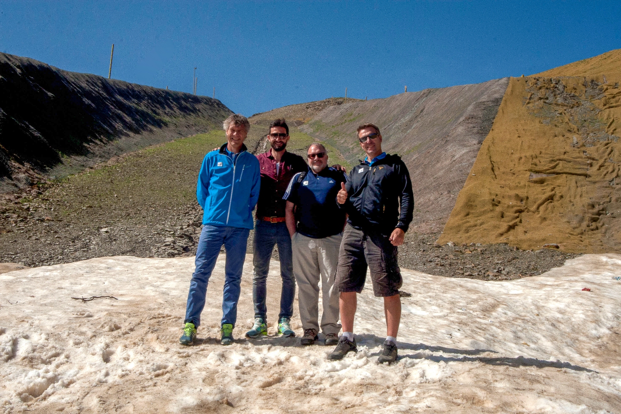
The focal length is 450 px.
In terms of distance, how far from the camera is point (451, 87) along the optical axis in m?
31.2

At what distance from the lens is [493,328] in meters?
6.43

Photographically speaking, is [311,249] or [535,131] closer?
[311,249]

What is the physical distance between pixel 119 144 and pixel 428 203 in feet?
58.9

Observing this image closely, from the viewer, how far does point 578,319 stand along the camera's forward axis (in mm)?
7047

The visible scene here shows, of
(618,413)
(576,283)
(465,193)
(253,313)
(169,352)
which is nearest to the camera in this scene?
(618,413)

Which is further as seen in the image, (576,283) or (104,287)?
(576,283)

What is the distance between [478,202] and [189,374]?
1244 cm

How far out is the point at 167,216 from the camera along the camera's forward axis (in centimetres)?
1415

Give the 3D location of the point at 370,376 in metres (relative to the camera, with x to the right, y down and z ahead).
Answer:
(0.49, 1.38, 3.67)

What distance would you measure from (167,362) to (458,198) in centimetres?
1256

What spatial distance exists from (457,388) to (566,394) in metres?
0.73

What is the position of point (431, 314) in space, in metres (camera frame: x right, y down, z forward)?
(1.84, 1.63, 6.85)

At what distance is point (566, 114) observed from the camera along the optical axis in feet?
62.6

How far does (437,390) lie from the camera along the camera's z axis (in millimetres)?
3330

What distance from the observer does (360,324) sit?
555cm

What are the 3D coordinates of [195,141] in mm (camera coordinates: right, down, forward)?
(-8369, -4750, 32781)

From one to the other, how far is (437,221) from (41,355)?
40.4ft

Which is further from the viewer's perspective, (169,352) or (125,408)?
(169,352)

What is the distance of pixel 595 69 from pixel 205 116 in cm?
3890

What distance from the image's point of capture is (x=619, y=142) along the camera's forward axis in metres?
16.9

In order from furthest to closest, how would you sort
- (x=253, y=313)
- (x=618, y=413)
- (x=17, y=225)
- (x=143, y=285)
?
(x=17, y=225), (x=143, y=285), (x=253, y=313), (x=618, y=413)

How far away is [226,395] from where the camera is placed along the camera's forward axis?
3447 mm
